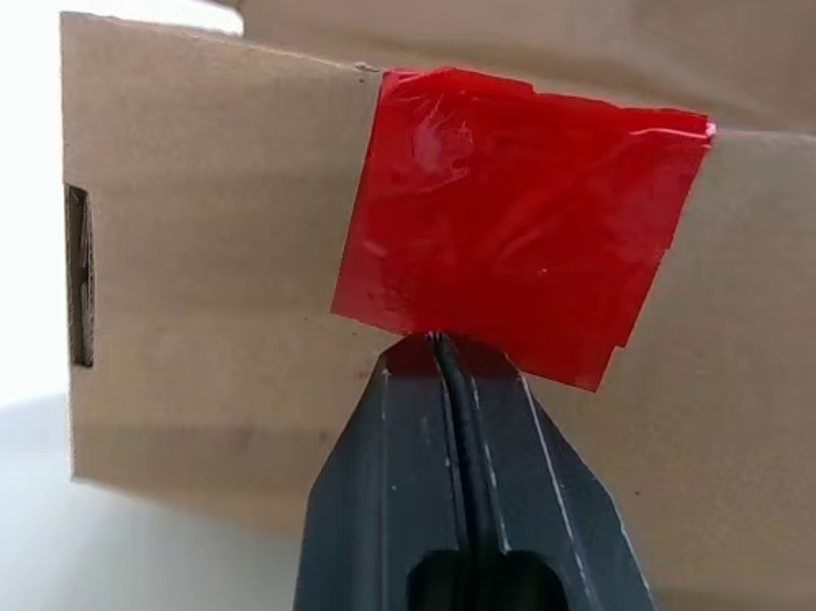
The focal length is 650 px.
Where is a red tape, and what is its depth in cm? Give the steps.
Location: (520, 223)
Endpoints: (359, 187), (663, 256)
Span in the image = sqrt((663 - 359)^2 + (256 - 187)^2) = 312 px
True span: about 4.3 cm
Depth = focal length * true span / span in the image = 650 * 4.3 / 312 = 9.0 cm
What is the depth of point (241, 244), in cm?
10.2
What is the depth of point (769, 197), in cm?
8.3
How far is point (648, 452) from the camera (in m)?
0.096
